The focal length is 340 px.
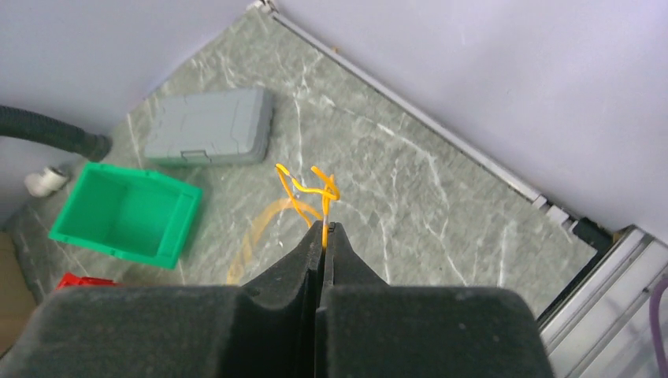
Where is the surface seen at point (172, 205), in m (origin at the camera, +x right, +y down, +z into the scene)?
(-0.265, 0.028, 0.538)

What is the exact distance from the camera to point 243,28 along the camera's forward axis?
2.163ft

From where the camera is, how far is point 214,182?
0.54 meters

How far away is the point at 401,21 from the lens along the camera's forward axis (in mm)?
415

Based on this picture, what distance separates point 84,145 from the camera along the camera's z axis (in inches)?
23.30

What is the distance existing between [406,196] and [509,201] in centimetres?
12.5

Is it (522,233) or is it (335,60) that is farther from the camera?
(335,60)

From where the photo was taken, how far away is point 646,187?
318 millimetres

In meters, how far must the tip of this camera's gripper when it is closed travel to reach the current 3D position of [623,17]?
0.25

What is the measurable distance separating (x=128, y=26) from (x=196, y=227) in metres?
0.36

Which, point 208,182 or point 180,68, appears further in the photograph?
point 180,68

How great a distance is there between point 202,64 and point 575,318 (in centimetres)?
69.6

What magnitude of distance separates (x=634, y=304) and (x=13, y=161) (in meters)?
0.90

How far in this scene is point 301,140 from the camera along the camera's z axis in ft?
1.74

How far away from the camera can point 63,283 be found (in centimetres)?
44.3

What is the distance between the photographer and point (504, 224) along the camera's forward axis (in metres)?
0.41

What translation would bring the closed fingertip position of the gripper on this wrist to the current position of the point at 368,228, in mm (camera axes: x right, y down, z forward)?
(43, 36, 302)

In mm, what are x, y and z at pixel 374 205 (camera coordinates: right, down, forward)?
(46, 25, 461)

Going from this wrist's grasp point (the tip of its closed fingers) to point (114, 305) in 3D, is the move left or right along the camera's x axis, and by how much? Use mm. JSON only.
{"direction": "left", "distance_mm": 16}

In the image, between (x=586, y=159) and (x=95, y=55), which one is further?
(x=95, y=55)

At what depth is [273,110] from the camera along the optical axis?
1.849ft

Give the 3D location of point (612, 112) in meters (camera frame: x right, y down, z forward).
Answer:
(0.229, -0.063, 0.284)

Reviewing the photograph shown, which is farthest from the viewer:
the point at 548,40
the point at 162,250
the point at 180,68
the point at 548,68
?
the point at 180,68

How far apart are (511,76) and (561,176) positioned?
0.14 metres

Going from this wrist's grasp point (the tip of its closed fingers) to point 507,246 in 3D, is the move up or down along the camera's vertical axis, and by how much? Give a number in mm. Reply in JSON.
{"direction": "down", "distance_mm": 51}

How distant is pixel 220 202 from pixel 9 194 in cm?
41.3

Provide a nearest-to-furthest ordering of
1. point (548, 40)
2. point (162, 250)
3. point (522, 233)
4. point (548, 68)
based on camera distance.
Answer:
1. point (548, 40)
2. point (548, 68)
3. point (522, 233)
4. point (162, 250)
